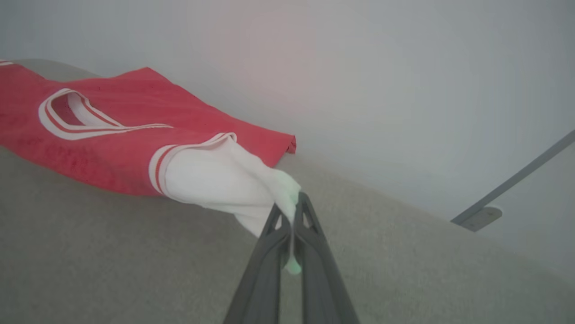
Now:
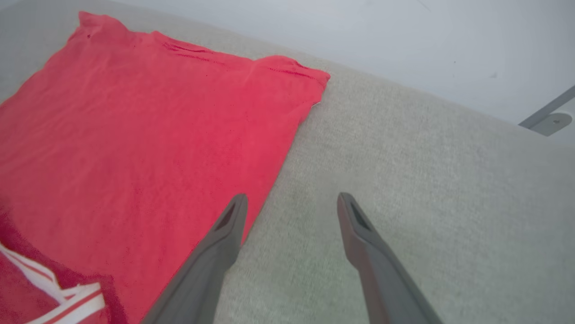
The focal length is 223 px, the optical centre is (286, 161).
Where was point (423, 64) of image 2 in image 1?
[371, 160]
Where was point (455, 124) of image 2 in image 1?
[394, 222]
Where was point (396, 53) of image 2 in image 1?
[347, 150]
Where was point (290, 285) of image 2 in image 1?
out of view
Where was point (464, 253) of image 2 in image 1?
out of view
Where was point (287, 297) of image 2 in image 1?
out of view
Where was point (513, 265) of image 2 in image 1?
out of view
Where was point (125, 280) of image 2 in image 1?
out of view
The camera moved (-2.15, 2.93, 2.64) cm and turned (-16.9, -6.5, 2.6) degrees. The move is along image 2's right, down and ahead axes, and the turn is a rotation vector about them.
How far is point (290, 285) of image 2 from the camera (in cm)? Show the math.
Match in image 1: out of view, so can't triangulate
Depth by eye ≈ 17.3 cm
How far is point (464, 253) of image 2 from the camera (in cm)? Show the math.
Match in image 1: out of view, so can't triangulate
Depth by eye ≈ 18.6 cm
